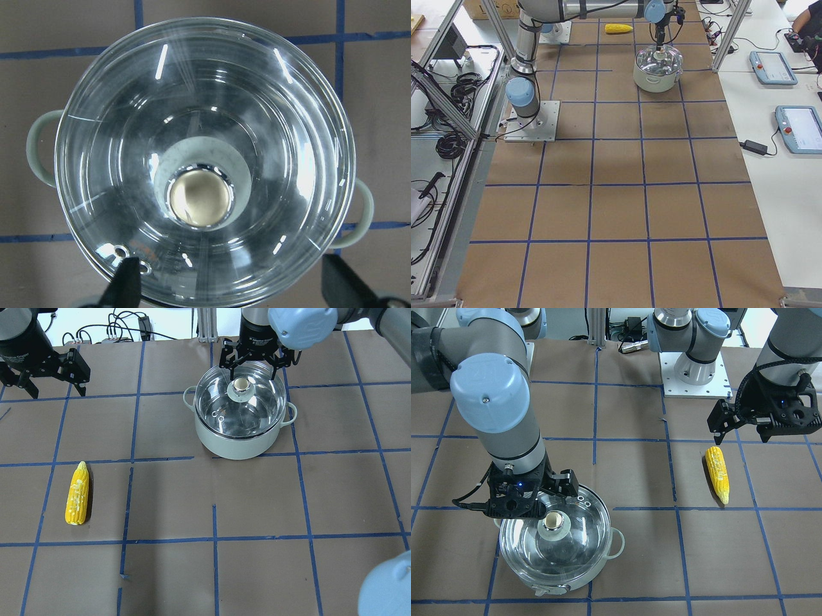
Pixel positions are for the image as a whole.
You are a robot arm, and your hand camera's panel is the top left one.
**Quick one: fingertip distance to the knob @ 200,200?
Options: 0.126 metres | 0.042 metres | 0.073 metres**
0.042 metres

